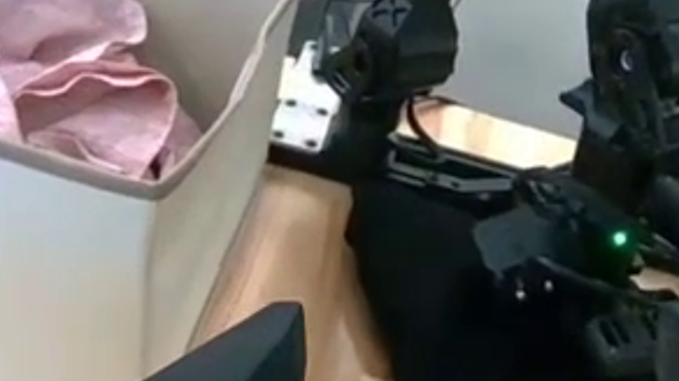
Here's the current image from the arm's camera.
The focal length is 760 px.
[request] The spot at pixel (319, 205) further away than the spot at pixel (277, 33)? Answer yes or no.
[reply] Yes.
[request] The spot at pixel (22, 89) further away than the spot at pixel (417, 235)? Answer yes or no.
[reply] No.
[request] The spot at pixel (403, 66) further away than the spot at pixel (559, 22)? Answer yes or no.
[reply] No.
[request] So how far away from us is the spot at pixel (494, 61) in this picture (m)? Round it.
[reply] 2.77
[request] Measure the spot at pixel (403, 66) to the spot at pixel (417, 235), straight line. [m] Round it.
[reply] 0.14
